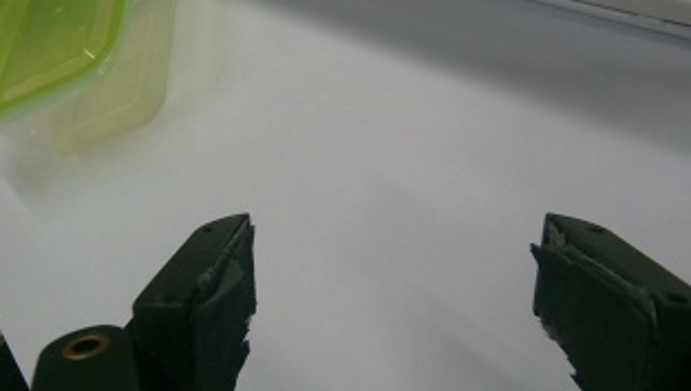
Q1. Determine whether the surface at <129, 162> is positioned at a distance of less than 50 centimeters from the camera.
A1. Yes

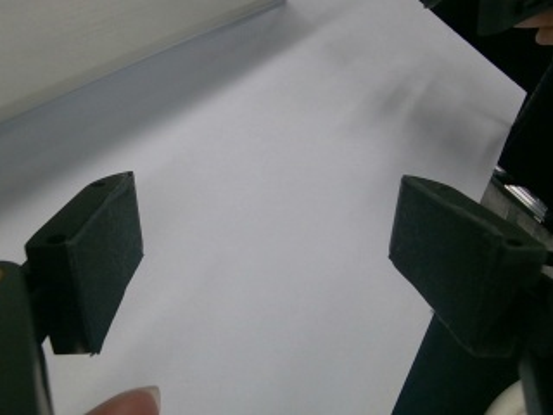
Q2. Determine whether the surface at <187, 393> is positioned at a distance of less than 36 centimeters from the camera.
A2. Yes

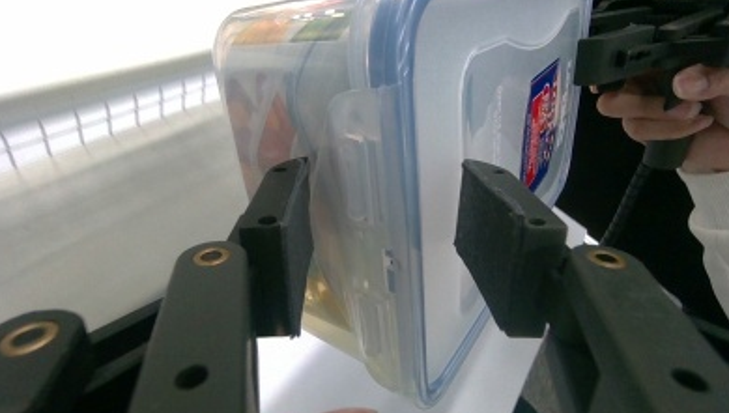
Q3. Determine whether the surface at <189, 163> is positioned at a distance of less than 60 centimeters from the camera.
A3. Yes

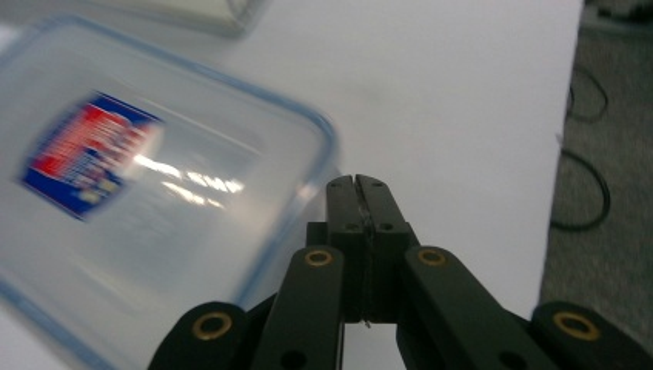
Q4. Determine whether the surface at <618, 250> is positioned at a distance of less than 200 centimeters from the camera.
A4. Yes

